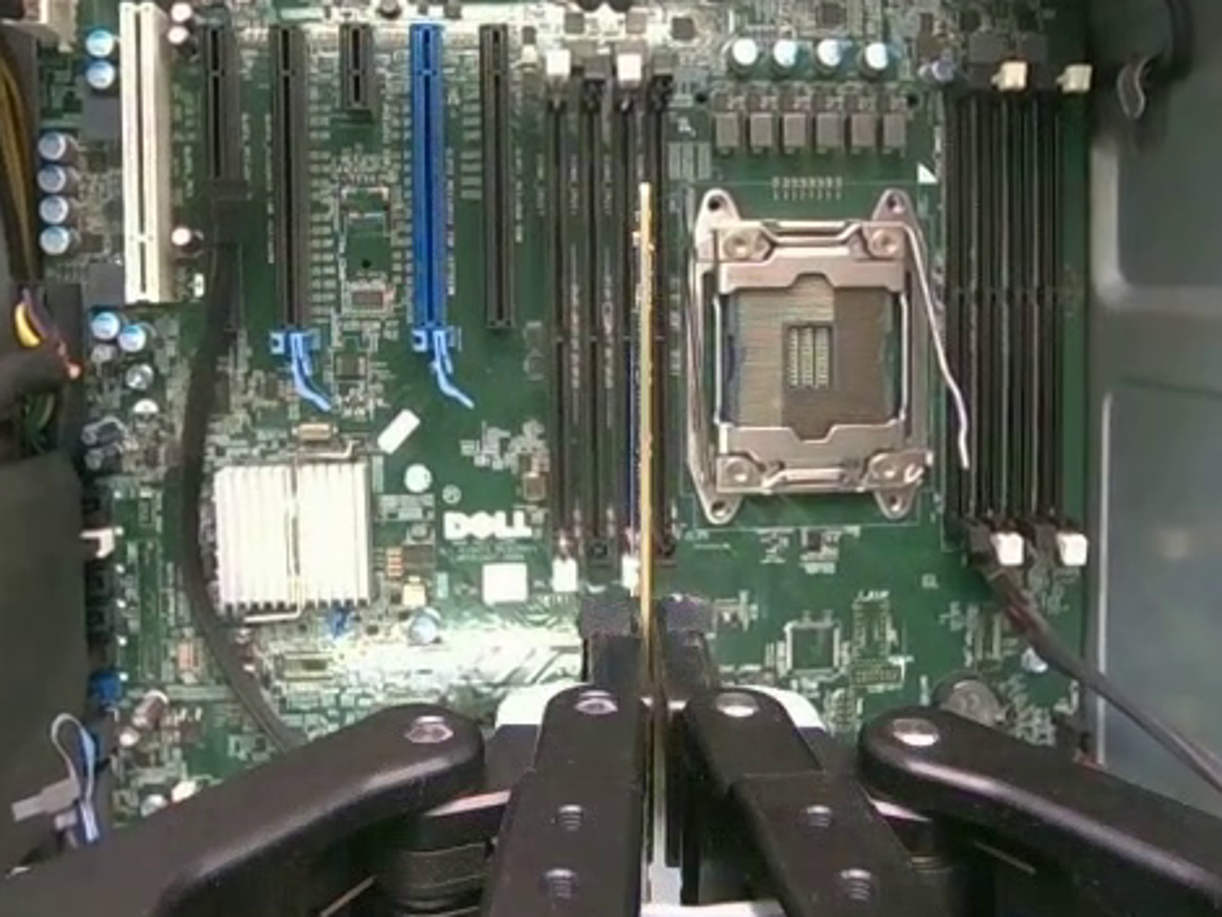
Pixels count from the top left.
> i need the depth for the small silver heatsink
(A) 19 centimetres (B) 30 centimetres
B
> To pick up the small silver heatsink, how wide is it across?
(A) 5 centimetres (B) 7 centimetres
A
> Work out how far the small silver heatsink located at (x=295, y=535) is from the CPU socket located at (x=811, y=352).
(A) 24 centimetres (B) 17 centimetres
B
